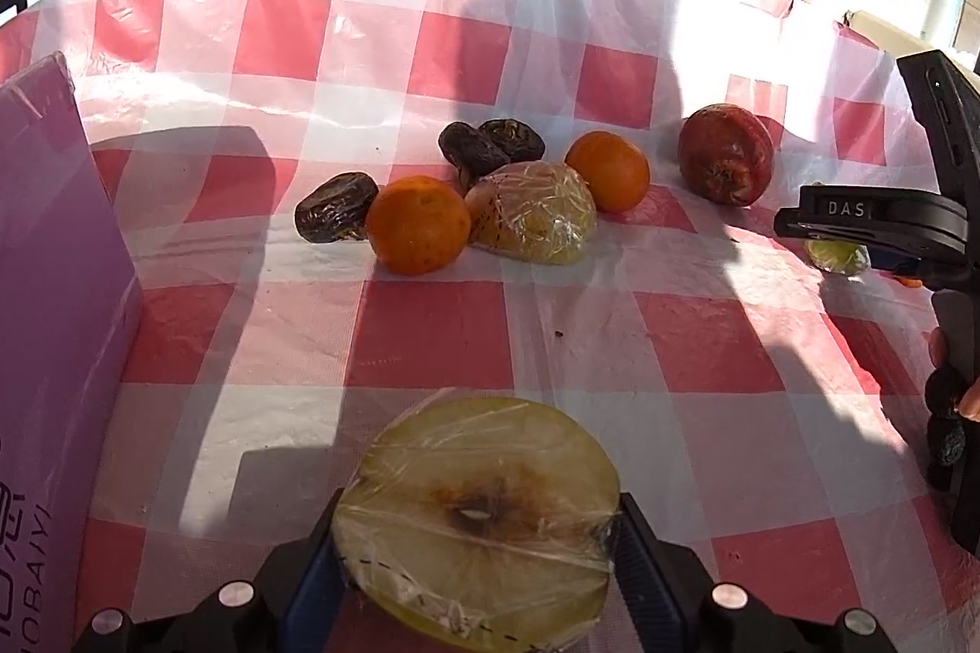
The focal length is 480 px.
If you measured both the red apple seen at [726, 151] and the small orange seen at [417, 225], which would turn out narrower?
small orange
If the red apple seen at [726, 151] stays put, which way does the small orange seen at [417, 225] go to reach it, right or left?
right
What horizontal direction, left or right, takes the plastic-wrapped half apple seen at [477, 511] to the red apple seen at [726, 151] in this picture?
right
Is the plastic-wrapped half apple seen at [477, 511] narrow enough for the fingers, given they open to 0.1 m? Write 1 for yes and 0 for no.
1
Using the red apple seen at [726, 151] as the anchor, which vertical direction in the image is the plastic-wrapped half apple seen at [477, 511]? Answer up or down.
down
